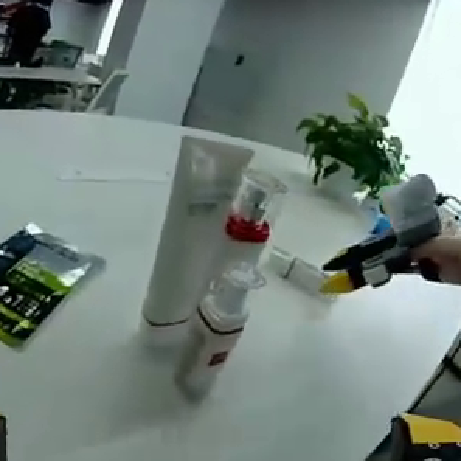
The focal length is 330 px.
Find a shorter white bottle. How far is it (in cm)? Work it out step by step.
Location: (219, 318)
Endpoints: (192, 318), (238, 340)
Size in the image = √((238 − 192)² + (340 − 318)²) = 51 px
Real size ≈ 3.6 cm
Depth = focal length × real size / size in the image = 330 × 3.6 / 51 = 23.3 cm
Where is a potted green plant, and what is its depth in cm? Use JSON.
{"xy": [354, 157], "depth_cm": 91.1}
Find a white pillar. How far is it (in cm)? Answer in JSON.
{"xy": [188, 8], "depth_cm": 228.2}
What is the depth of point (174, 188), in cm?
20.8
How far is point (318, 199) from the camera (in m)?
0.923
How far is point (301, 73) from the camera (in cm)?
254.4
